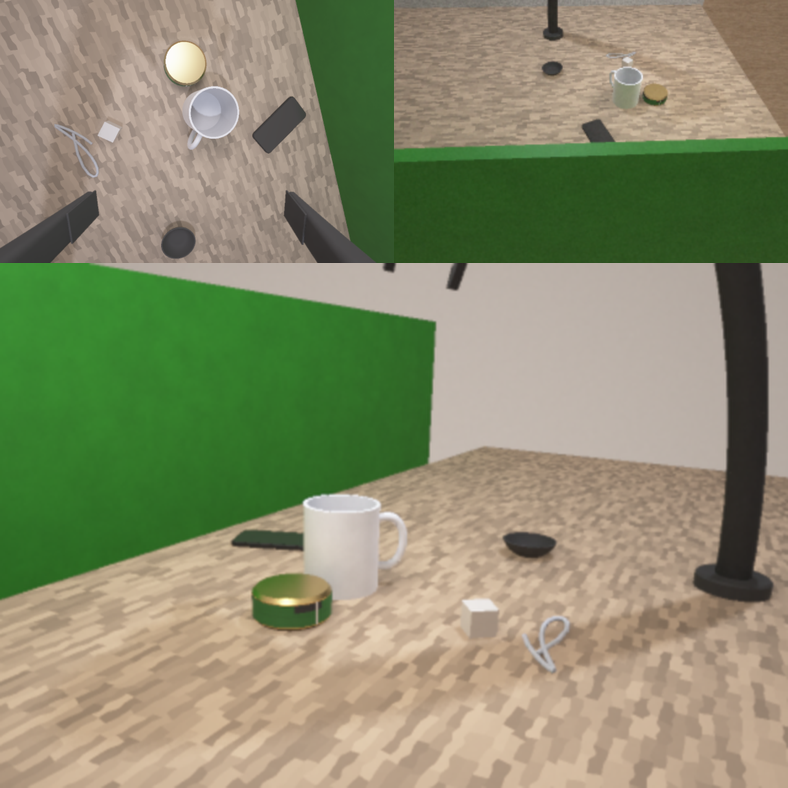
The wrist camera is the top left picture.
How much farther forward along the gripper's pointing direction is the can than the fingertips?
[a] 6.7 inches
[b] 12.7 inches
[b] 12.7 inches
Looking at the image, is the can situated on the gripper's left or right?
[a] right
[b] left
[b] left
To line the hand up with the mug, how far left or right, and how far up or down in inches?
right: 0.4 inches, up: 0.4 inches
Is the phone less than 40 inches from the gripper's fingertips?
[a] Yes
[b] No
[a] Yes
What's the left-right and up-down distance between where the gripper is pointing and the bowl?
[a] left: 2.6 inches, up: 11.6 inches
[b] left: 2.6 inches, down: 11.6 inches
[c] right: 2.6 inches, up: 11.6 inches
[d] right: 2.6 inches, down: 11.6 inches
[b] left: 2.6 inches, down: 11.6 inches
